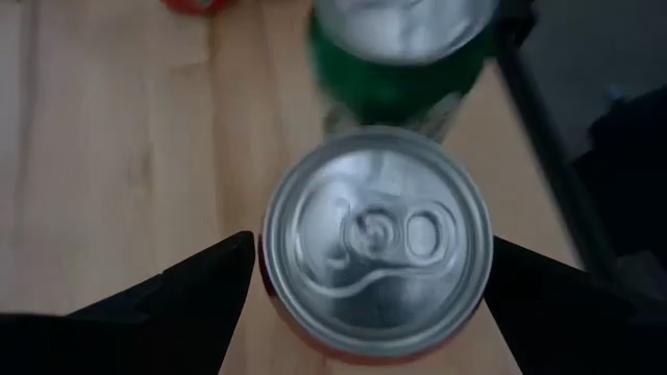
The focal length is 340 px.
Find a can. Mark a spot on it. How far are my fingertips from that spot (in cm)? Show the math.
Where the fingertips would meet: at (367, 249), depth ≈ 11.0 cm
Can: at (376, 253), depth ≈ 8.1 cm
Ahead = object depth - fingertip depth = 8.1 - 11.0 = -2.9 cm
Right of the fingertips ≈ 0.0 cm
Down from the fingertips ≈ -0.4 cm
Straight-line distance = √(ahead² + right² + down²) = √((-2.9)² + 0.0² + (-0.4)²) = 2.9 cm
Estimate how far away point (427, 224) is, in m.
0.083
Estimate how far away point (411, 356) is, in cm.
7.6
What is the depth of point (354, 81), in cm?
10.2
